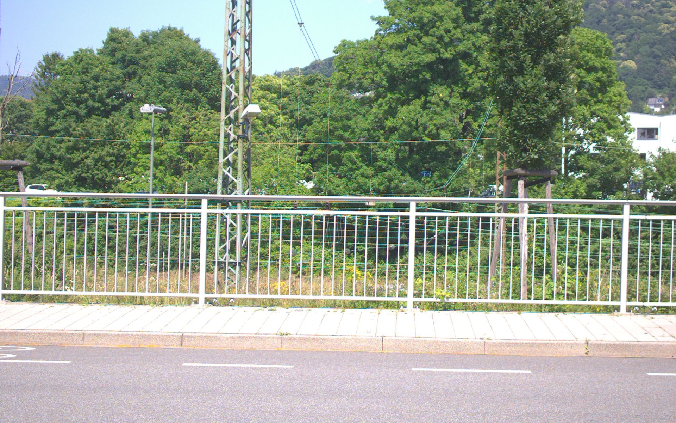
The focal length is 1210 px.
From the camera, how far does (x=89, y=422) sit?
775cm

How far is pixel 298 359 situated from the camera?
11.1 meters

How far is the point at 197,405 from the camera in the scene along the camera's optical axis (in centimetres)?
846

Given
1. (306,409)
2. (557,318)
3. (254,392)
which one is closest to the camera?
(306,409)

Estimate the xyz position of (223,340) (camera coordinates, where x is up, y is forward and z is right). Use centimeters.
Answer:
(-132, 1204, -112)

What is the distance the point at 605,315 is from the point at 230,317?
4360mm

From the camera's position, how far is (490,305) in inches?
569

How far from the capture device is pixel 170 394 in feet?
29.4

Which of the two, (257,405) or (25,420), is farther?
(257,405)

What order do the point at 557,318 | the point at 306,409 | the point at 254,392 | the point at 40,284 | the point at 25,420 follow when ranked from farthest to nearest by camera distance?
the point at 40,284 > the point at 557,318 > the point at 254,392 > the point at 306,409 > the point at 25,420

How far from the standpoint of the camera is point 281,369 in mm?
10439

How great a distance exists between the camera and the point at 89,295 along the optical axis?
14678 mm

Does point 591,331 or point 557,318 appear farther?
point 557,318

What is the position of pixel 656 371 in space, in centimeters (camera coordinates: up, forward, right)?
(-144, 1070, 285)

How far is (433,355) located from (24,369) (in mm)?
3867

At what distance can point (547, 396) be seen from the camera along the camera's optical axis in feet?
30.3

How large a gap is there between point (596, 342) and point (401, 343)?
1912 millimetres

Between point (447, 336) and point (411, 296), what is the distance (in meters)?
2.32

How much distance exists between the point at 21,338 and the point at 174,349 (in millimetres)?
1636

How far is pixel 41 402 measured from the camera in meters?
8.48

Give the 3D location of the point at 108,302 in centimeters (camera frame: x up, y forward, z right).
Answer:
(-120, 1528, -288)

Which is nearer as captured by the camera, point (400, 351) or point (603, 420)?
point (603, 420)

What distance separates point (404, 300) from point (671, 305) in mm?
3059
